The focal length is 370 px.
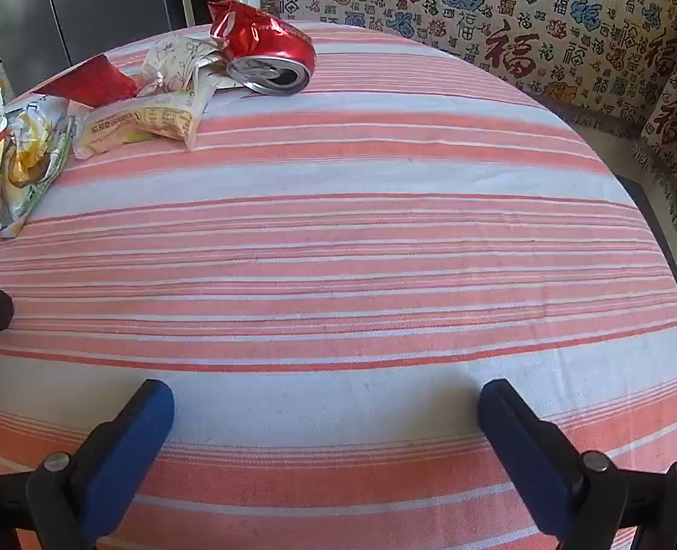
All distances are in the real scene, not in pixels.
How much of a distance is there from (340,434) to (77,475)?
0.077m

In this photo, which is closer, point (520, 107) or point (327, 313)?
point (327, 313)

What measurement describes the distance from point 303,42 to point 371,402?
199 mm

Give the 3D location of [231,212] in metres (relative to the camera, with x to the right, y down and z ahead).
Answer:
(-0.049, -0.029, 0.165)

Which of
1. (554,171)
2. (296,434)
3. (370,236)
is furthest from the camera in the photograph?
(554,171)

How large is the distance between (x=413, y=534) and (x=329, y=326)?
7.7 cm

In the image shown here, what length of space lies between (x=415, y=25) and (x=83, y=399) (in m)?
0.824

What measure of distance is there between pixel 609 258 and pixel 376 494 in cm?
15.7

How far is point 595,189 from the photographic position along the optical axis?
187 millimetres

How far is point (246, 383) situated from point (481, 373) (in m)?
0.081

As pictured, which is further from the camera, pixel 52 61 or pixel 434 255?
pixel 52 61

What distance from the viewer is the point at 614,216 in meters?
0.173

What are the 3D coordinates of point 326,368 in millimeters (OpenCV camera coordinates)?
(-4, 31, 123)

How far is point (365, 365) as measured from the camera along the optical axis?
123 mm

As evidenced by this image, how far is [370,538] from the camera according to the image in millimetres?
90

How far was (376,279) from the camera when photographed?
145 mm

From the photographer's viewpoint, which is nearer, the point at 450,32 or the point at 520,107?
the point at 520,107

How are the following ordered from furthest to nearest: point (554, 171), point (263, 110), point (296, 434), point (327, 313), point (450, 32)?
1. point (450, 32)
2. point (263, 110)
3. point (554, 171)
4. point (327, 313)
5. point (296, 434)

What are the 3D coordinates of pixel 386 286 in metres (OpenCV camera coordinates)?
(0.018, 0.005, 0.142)

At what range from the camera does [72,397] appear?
0.109 m

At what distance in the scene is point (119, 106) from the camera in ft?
0.582

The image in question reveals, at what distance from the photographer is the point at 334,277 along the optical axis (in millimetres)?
145

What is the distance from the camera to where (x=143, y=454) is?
84 mm
